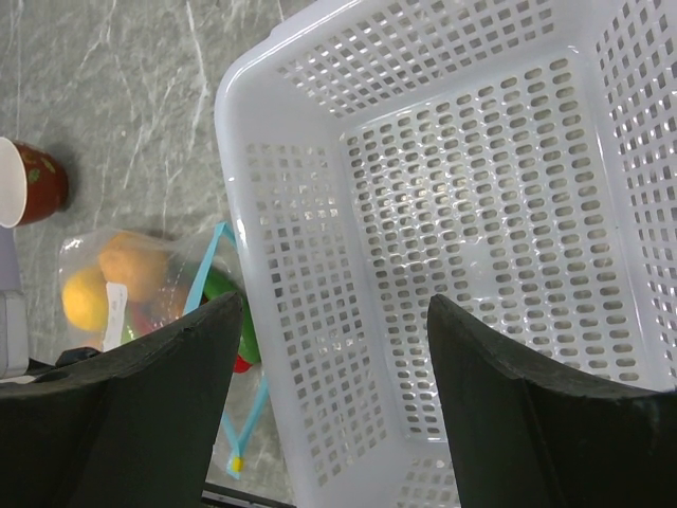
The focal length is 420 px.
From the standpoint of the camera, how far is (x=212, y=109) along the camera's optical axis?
429 mm

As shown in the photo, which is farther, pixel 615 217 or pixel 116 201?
pixel 116 201

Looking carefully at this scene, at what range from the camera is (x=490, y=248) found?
11.87 inches

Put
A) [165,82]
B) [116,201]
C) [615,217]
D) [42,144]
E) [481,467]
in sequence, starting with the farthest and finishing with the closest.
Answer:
[42,144]
[116,201]
[165,82]
[615,217]
[481,467]

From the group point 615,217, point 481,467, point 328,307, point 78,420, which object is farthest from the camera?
point 328,307

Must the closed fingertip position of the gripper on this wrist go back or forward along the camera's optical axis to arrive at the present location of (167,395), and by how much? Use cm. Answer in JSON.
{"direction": "back", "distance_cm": 5.8}

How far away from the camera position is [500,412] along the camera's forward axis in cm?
7.6

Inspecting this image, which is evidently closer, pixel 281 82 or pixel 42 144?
pixel 281 82

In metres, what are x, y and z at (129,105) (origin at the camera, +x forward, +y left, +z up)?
(0.493, 0.259, 0.175)

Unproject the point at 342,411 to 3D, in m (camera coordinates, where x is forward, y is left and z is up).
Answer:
(0.314, 0.003, -0.120)

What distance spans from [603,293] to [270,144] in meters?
0.250

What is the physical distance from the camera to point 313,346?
1.003 feet

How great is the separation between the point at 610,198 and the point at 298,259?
0.214 m

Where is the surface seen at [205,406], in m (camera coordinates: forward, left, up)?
(0.115, 0.039, -0.043)

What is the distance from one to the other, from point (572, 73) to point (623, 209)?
9.3cm

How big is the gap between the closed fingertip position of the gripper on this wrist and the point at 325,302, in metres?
0.174

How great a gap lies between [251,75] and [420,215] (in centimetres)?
15.9

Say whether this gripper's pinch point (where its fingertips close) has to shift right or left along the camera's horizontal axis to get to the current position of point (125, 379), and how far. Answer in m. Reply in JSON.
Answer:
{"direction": "left", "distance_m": 0.035}

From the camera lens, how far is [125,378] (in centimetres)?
7.5

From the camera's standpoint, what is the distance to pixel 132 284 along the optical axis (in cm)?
43.4

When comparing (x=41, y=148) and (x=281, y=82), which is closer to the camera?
(x=281, y=82)

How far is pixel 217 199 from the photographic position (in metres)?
0.438

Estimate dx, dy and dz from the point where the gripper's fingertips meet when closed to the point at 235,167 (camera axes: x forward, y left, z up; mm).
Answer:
(135, 71, 76)

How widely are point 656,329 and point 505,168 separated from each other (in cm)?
13.8

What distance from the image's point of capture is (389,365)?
351 millimetres

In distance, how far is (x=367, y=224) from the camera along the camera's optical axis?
34.8 cm
